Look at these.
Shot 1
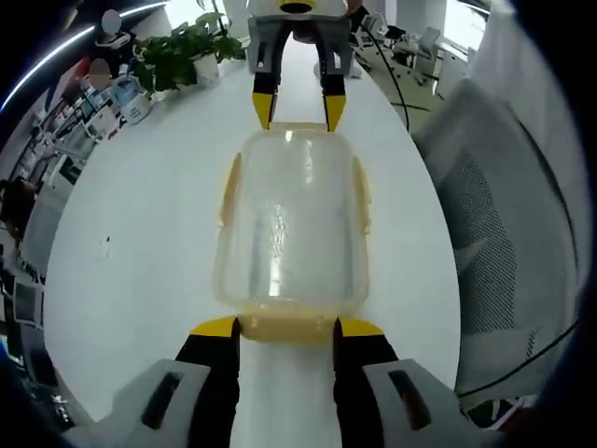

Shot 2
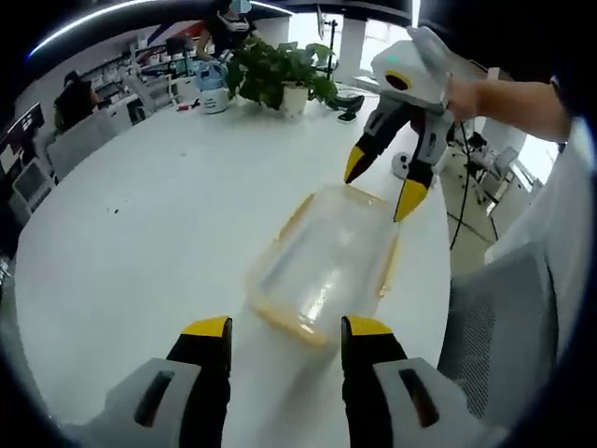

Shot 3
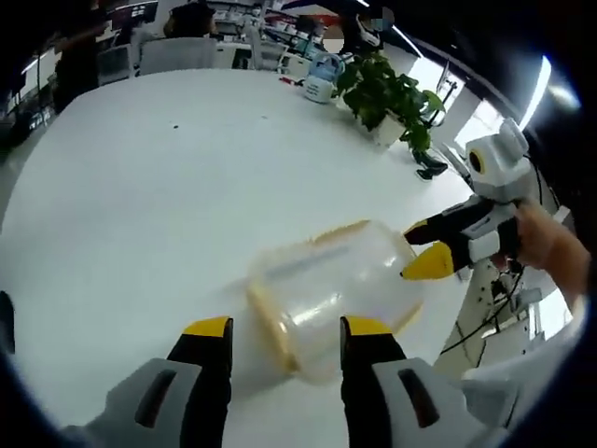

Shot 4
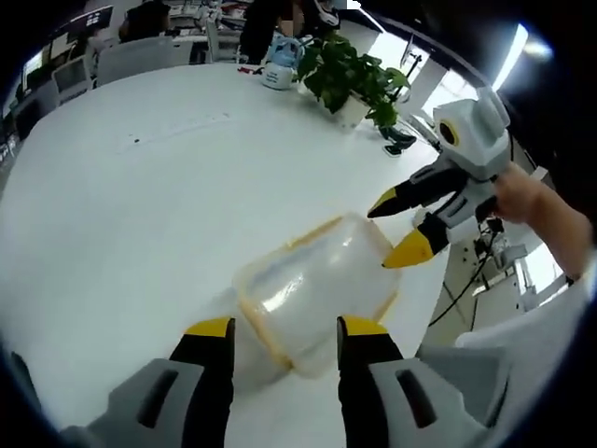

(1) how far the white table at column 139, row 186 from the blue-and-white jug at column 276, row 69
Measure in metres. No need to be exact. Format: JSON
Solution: {"answer_m": 0.61}
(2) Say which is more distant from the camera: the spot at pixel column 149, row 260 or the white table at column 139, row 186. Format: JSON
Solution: {"answer": "white table at column 139, row 186"}
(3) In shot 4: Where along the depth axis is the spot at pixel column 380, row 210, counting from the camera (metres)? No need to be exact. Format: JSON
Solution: {"answer_m": 0.23}
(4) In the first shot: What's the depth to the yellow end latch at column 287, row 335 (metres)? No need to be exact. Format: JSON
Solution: {"answer_m": 0.11}
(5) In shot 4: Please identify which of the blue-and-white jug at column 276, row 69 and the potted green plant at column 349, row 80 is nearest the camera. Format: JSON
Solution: {"answer": "potted green plant"}
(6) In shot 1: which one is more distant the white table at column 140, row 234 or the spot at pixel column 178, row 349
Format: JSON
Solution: {"answer": "white table at column 140, row 234"}
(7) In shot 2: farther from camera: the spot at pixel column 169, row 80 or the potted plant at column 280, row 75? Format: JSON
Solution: {"answer": "spot at pixel column 169, row 80"}
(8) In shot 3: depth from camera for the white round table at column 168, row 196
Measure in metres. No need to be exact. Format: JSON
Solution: {"answer_m": 0.22}
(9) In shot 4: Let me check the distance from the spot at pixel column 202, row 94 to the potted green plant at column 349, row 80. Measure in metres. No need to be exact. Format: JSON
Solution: {"answer_m": 0.41}
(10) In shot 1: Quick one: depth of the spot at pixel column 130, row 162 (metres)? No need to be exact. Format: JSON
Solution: {"answer_m": 0.37}
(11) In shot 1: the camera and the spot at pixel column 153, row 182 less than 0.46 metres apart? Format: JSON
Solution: {"answer": true}
